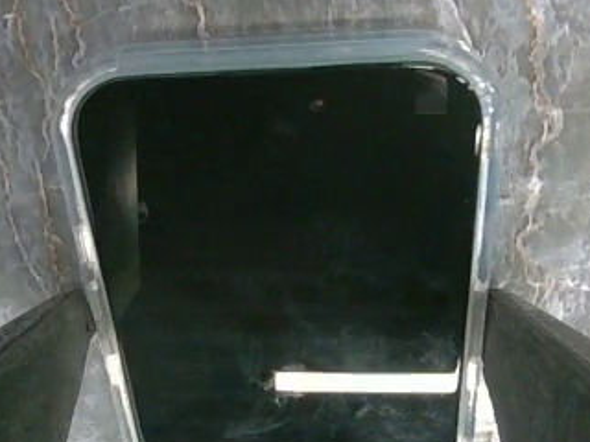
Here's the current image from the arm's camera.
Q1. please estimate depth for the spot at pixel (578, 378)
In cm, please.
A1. 9.8 cm

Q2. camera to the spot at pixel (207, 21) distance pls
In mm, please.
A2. 123 mm

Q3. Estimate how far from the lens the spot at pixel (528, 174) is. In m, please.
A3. 0.137 m

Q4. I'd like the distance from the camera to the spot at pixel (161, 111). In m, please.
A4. 0.126 m

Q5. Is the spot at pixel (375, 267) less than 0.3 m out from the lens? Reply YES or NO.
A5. YES

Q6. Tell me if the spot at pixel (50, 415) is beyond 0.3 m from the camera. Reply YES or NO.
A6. NO

